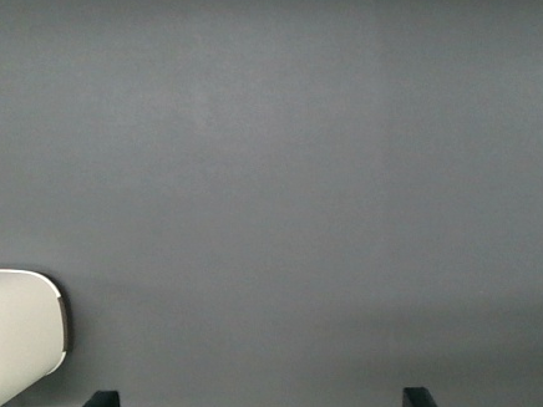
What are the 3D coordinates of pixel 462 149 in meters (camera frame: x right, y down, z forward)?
(0.224, -0.062, 0.559)

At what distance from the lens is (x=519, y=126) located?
552 mm

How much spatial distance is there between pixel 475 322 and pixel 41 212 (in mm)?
549

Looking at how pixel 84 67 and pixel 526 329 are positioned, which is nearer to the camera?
pixel 526 329

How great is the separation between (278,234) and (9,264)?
1.122 feet

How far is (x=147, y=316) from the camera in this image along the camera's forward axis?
23.68 inches

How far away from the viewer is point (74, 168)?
0.602 m

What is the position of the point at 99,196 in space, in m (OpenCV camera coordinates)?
(-0.210, -0.008, 0.601)

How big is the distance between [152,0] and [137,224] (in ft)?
0.867

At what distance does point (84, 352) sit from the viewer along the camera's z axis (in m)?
0.611

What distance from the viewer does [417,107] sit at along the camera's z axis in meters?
0.562

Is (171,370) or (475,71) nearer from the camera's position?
(475,71)

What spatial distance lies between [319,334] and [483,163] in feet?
0.926

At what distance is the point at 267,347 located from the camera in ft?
1.931

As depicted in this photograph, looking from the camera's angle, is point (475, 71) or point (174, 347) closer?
point (475, 71)

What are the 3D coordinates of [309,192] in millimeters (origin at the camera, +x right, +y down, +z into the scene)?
(46, -13, 577)

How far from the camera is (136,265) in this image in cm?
60.0

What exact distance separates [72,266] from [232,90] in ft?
0.965

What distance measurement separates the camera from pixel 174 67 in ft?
1.924

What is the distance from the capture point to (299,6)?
57.1cm

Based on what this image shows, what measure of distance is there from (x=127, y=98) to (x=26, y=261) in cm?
24.1
